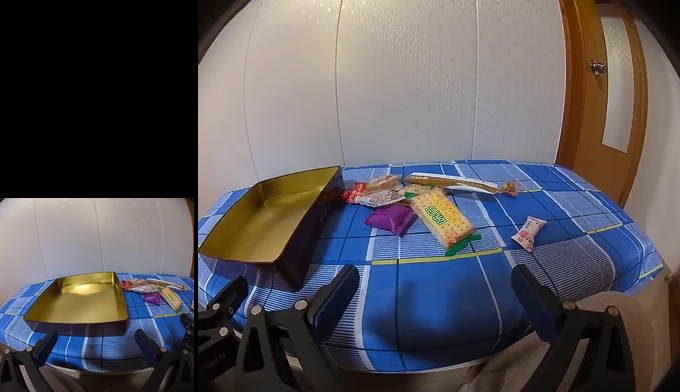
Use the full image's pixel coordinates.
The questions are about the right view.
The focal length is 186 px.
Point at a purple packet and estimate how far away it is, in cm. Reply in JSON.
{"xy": [389, 219], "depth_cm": 24.6}
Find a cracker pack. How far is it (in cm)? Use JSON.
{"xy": [442, 220], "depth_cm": 24.4}
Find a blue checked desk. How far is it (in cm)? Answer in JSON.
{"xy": [439, 301], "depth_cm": 17.2}
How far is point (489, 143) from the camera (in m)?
0.54
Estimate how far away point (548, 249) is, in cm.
22.5
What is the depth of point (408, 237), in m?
0.25
